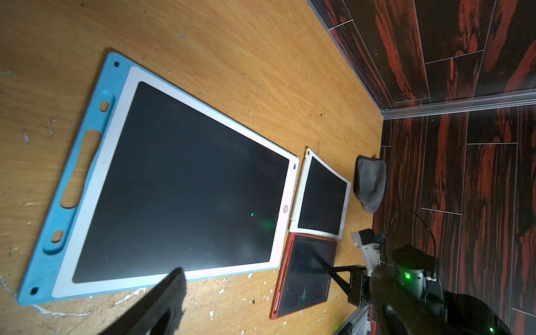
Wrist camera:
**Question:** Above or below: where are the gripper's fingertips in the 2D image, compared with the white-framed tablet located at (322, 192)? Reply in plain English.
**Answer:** The gripper's fingertips appear below the white-framed tablet located at (322, 192) in the 2D image.

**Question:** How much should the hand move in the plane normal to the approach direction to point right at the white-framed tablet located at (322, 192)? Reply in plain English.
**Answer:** Shift 12 cm to the right and 16 cm down.

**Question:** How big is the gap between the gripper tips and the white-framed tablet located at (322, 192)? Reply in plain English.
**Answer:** I'd put it at 37 cm.

